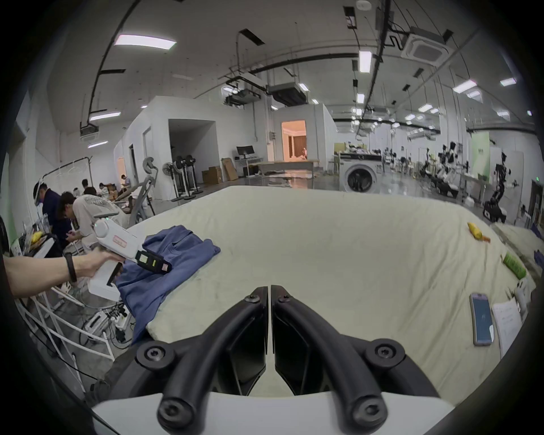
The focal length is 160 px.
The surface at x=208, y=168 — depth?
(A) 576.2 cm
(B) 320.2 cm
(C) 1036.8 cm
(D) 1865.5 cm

A

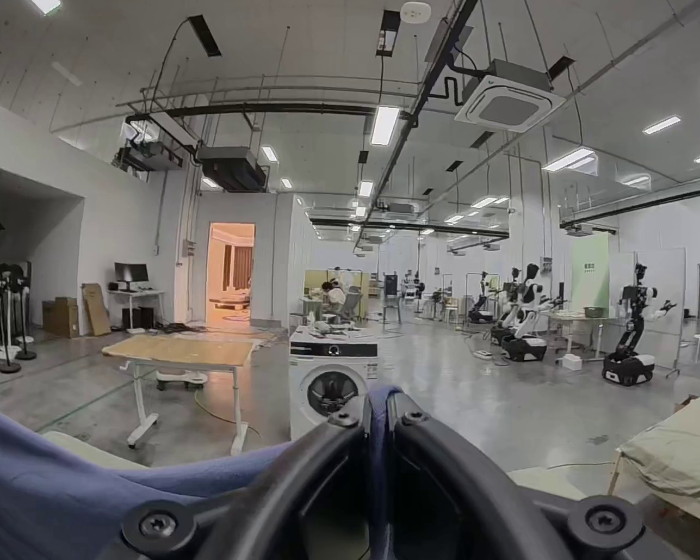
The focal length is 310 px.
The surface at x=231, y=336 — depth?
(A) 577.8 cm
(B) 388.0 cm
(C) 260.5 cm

A

